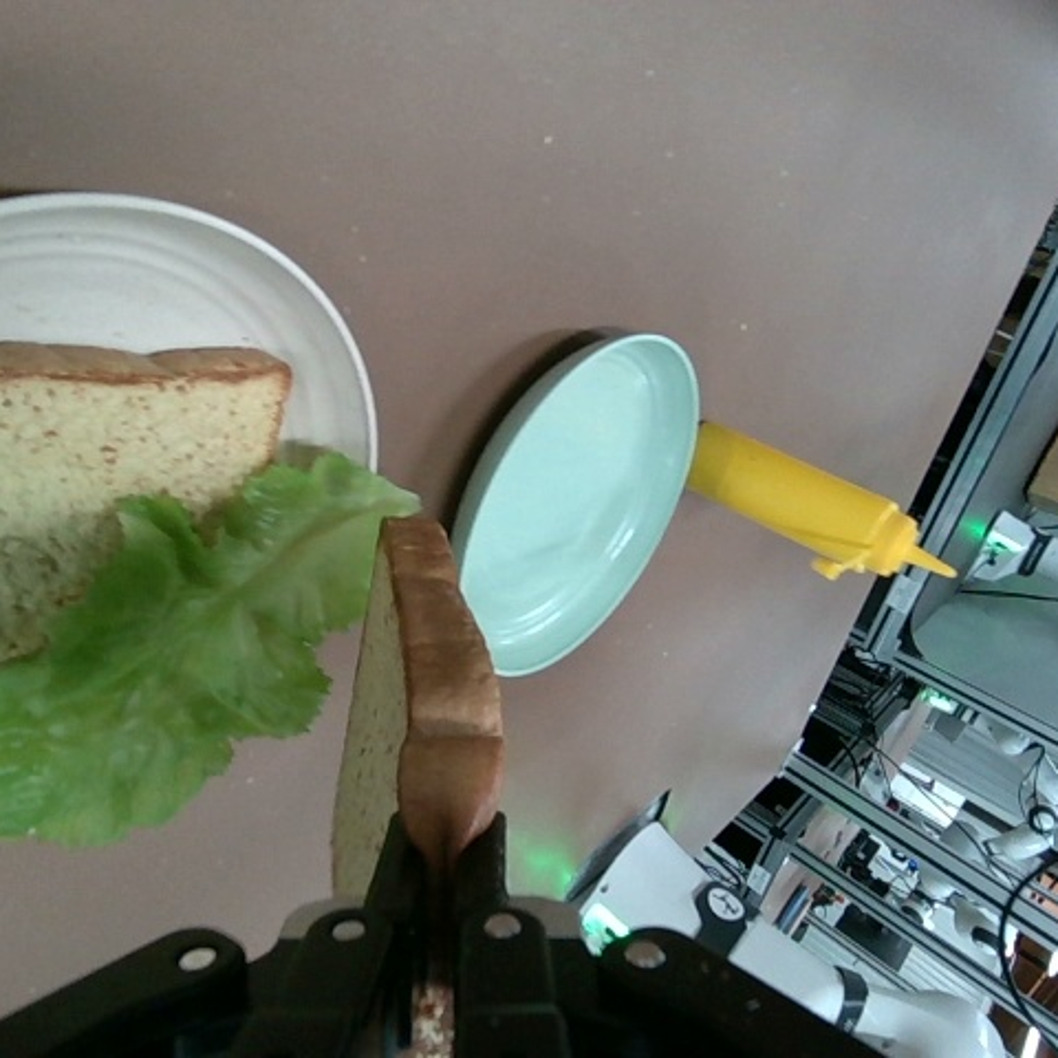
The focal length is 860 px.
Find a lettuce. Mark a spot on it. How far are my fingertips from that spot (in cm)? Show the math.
Where the fingertips would meet: pixel (445, 861), depth ≈ 16.4 cm
Lettuce: pixel (162, 660), depth ≈ 26.7 cm
Ahead = object depth - fingertip depth = 26.7 - 16.4 = 10.3 cm
Right of the fingertips ≈ -9.5 cm
Down from the fingertips ≈ -2.4 cm
Total distance = √(ahead² + right² + down²) = √(10.3² + (-9.5)² + (-2.4)²) = 14.2 cm
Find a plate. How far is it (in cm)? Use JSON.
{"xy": [120, 245], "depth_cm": 22.9}
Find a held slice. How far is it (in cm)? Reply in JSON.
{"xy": [426, 706], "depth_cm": 15.0}
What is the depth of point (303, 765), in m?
0.41
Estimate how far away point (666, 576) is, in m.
0.67
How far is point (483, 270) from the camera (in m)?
0.36
